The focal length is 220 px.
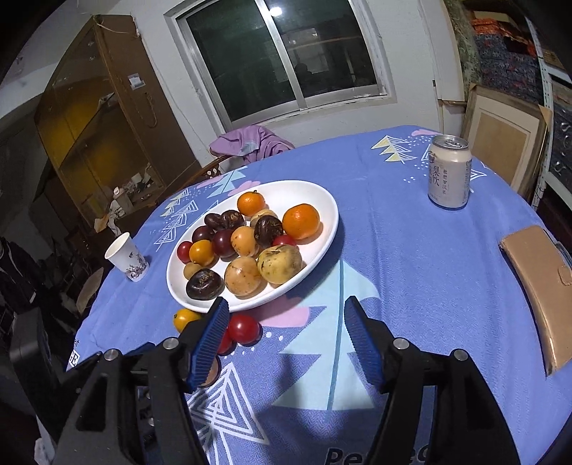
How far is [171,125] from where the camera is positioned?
1.142 meters

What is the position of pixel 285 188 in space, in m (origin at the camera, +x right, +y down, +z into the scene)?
(-0.004, -0.094, 0.363)

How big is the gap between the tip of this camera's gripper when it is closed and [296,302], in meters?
0.100

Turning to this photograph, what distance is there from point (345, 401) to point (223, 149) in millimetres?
1209

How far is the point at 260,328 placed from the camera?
0.701ft

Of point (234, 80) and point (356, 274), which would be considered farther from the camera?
point (234, 80)

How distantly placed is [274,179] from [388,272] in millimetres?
335

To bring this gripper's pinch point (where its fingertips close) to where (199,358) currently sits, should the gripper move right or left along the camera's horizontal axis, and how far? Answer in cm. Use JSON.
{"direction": "left", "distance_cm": 3.5}

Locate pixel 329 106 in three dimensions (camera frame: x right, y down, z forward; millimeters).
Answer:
(254, -837, 1134)

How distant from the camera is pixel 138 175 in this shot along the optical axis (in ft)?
4.568

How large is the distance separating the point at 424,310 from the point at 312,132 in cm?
130.5

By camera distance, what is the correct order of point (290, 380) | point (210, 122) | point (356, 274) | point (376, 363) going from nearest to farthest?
point (376, 363), point (290, 380), point (356, 274), point (210, 122)

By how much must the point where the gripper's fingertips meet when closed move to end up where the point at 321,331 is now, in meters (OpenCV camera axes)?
(0.031, 0.044, 0.064)

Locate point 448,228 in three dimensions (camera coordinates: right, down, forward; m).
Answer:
(0.201, -0.020, 0.222)

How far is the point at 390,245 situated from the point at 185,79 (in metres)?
1.520

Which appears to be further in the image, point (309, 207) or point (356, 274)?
point (309, 207)

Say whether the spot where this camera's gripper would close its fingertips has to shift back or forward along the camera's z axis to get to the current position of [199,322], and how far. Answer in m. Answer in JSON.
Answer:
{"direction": "back", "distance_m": 0.040}

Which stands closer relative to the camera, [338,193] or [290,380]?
[290,380]

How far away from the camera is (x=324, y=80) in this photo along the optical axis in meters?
1.085

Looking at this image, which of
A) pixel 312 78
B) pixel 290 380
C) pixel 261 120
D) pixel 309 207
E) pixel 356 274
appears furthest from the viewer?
pixel 261 120

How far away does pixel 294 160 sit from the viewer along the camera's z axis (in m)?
0.503

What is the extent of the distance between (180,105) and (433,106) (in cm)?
163.0

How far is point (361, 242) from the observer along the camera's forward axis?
257mm

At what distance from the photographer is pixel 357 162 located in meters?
0.408

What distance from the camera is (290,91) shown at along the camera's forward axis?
3.828ft

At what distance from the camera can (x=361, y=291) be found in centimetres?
20.6

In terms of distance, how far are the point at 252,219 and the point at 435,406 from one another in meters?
0.285
